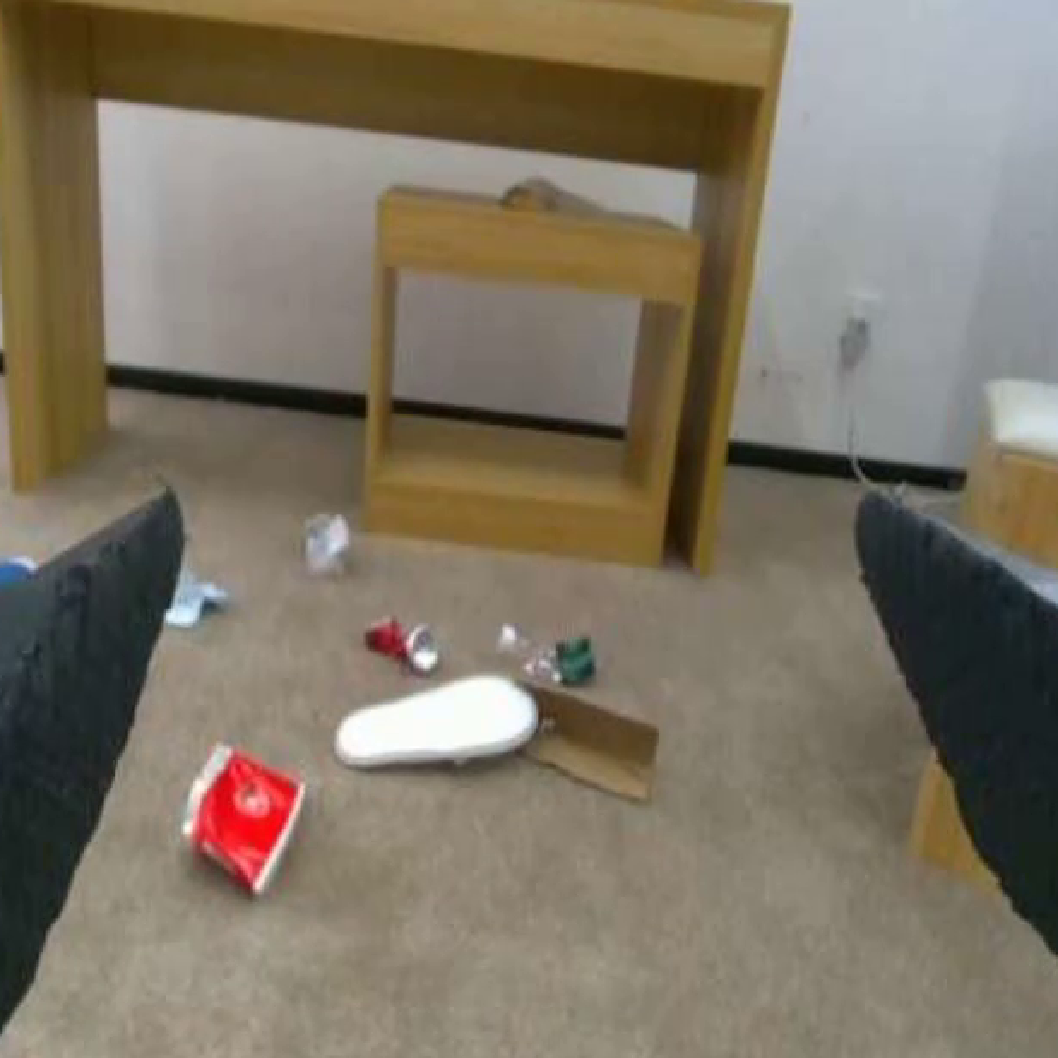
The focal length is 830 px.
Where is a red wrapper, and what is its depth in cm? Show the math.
Pixel: (245, 803)
Edges: (188, 794), (288, 843)
Apparent size = √((288 - 188)² + (843 - 794)²) = 111 px
True size ≈ 11.0 cm
Distance = focal length · true size / apparent size = 830 · 11.0 / 111 = 82.3 cm
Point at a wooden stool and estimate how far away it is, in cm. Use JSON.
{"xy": [463, 481], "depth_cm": 159.2}
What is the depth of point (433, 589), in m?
1.421
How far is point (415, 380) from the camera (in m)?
2.154
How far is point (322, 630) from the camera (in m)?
1.280
